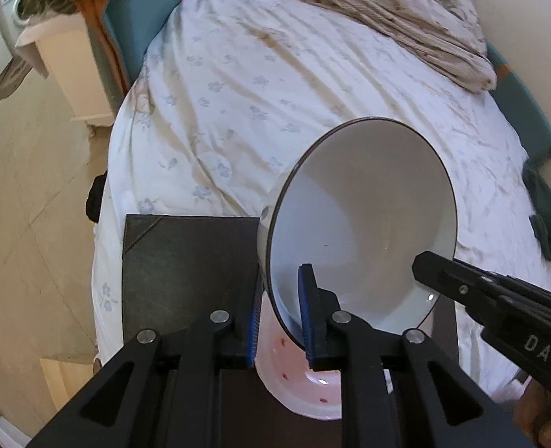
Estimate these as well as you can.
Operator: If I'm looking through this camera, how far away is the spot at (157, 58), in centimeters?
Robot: The spot at (157, 58) sits about 31.7 centimeters away.
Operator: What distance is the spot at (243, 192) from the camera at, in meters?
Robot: Maybe 0.299 meters.
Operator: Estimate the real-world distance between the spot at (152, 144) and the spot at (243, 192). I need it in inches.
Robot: Somewhere around 5.6 inches.
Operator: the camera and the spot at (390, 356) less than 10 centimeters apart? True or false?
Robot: True
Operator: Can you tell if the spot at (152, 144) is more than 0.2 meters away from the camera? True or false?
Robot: True
